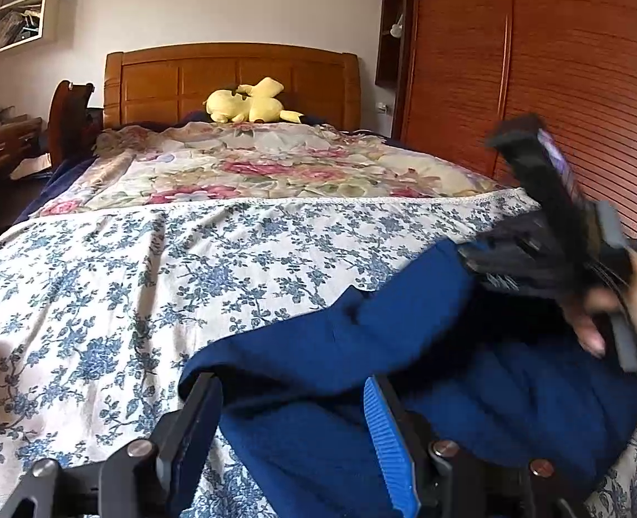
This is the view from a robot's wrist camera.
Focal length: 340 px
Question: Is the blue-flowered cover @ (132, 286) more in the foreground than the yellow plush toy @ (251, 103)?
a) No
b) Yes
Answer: b) Yes

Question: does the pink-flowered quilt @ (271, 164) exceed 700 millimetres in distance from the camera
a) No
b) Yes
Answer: b) Yes

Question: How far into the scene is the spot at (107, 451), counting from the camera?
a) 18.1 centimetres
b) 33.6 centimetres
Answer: a) 18.1 centimetres

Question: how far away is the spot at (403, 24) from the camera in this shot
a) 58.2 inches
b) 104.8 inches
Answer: a) 58.2 inches

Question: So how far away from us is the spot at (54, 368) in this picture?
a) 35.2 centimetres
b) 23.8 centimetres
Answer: b) 23.8 centimetres

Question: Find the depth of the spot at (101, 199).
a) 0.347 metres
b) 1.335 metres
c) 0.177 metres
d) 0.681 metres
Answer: d) 0.681 metres

